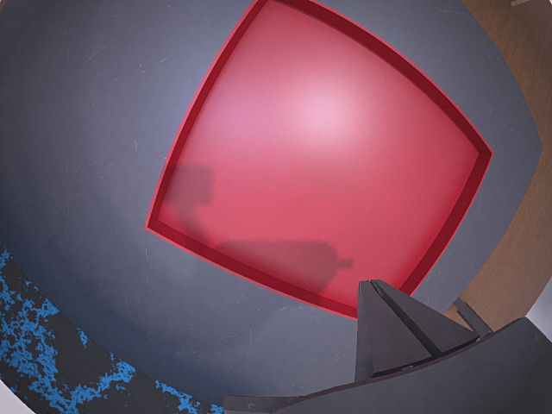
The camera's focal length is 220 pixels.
is the camera less than 10 cm away from the tray at (317, 160)
nope
is the camera less than 14 cm away from pixel (316, 261)
nope
is the camera less than 46 cm away from pixel (387, 274)
yep
is the camera less than 48 cm away from pixel (382, 222)
yep
is the camera less than 11 cm away from pixel (280, 83)
nope
is the camera less than 30 cm away from pixel (285, 30)
yep
